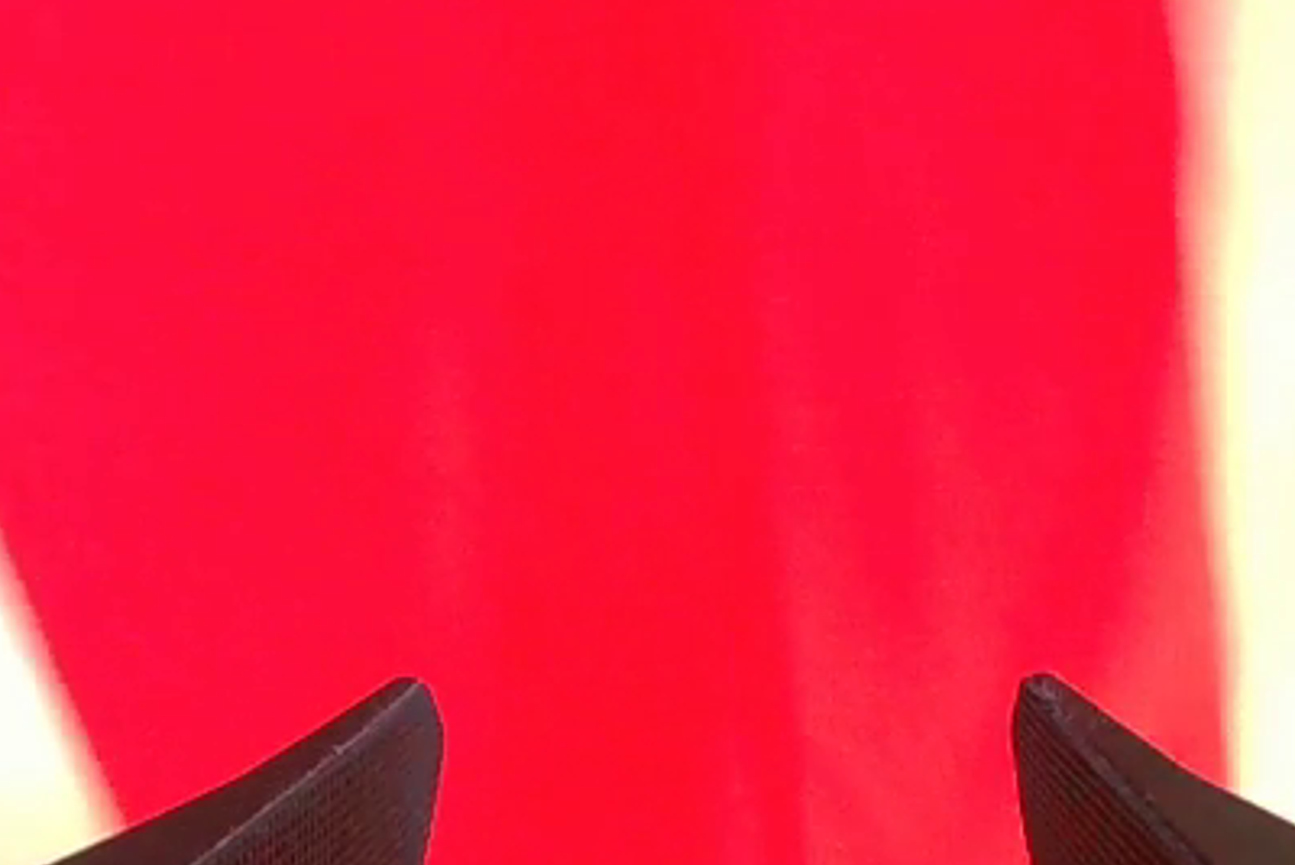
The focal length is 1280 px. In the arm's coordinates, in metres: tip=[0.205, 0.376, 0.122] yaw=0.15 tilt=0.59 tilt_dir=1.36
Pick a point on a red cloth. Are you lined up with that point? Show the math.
Red cloth: at (535, 234)
Going straight down, the gripper lands at: (614, 472)
Error right in the image: about -0.012 m
Error up in the image: about 0.044 m
Image right, in the arm's axes = (cos(yaw), sin(yaw)) = (cos(0.15), sin(0.15)) = (0.989, 0.149)
Image up, in the arm's axes = (-sin(yaw), cos(yaw)) = (-0.149, 0.989)
Move = error right * image right + error up * image up = -0.012 * (0.989, 0.149) + 0.044 * (-0.149, 0.989) = (-0.018, 0.042) m
Target = tip + move = (0.205, 0.376) + (-0.018, 0.042) = (0.187, 0.418) m
Distance to move = sqrt((-0.018)^2 + 0.042^2) = 0.046 m
Lined up (within 0.02 m)? 0.046 >= 0.02, so no
